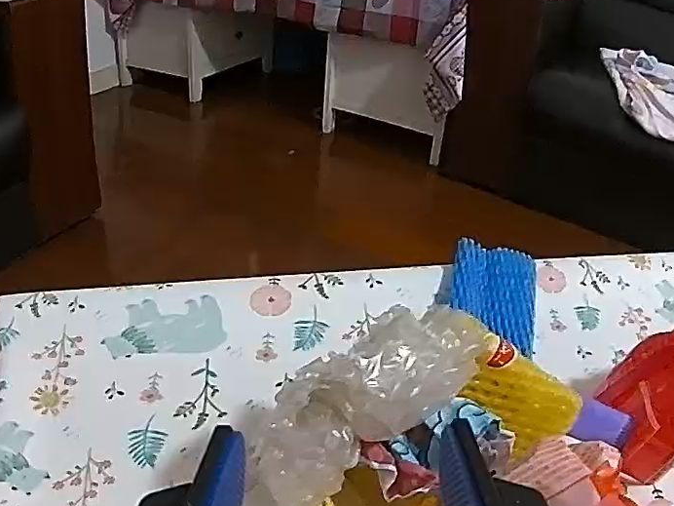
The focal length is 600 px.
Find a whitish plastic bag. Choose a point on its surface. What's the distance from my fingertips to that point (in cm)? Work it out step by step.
Where the fingertips would meet: pixel (340, 441), depth ≈ 13.1 cm
Whitish plastic bag: pixel (406, 366), depth ≈ 21.9 cm
Ahead = object depth - fingertip depth = 21.9 - 13.1 = 8.8 cm
Right of the fingertips ≈ 2.4 cm
Down from the fingertips ≈ -0.5 cm
Distance = √(ahead² + right² + down²) = √(8.8² + 2.4² + (-0.5)²) = 9.1 cm
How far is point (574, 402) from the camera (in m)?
0.253
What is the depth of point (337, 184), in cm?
154.2
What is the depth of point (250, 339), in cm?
33.0
